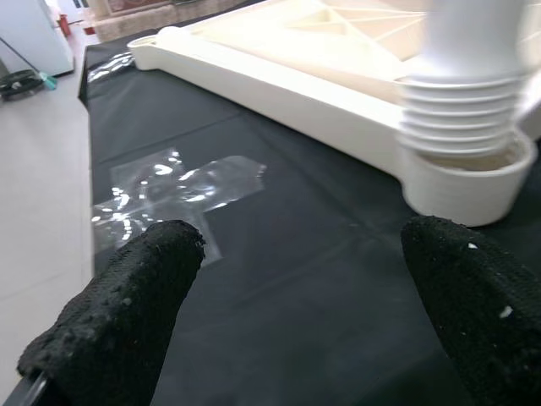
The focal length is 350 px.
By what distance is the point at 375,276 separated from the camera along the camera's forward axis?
164 mm

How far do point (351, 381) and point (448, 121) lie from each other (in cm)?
11.4

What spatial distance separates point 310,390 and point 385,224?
9.6 centimetres

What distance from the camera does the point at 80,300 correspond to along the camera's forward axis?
6.2 centimetres

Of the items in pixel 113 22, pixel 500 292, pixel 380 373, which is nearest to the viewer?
pixel 500 292

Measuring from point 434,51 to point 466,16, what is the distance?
0.016m

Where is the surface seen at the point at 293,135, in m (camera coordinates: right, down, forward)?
(0.014, -0.053, 0.281)

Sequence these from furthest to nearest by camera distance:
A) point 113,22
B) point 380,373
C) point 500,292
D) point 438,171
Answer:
point 113,22, point 438,171, point 380,373, point 500,292

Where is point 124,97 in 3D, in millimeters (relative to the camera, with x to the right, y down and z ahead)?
(-191, -130, 428)

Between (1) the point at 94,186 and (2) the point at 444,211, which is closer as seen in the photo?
(2) the point at 444,211

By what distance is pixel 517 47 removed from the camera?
13.4 cm

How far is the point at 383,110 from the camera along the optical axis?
0.720 ft

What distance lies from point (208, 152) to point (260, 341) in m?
0.176

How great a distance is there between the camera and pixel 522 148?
164 millimetres

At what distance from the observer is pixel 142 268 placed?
7.0cm

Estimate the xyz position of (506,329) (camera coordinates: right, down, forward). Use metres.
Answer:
(0.040, 0.023, 0.060)

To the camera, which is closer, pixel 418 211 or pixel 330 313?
pixel 330 313

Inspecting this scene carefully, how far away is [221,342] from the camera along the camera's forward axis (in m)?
0.150

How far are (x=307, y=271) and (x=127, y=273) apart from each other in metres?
0.116

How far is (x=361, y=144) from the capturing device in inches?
9.18

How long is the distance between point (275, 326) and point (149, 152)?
21.1cm

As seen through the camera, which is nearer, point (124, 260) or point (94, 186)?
point (124, 260)

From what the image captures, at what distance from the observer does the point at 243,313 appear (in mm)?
160
